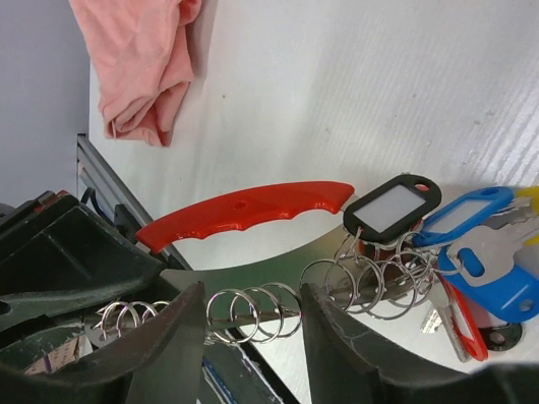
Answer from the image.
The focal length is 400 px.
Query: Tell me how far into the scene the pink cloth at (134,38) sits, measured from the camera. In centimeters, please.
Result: 35.4 centimeters
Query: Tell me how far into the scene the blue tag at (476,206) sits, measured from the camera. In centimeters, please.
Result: 15.4 centimeters
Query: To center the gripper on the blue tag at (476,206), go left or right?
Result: right
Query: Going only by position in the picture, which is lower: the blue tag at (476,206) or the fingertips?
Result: the fingertips
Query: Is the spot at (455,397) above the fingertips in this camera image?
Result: no
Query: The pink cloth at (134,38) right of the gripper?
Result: no
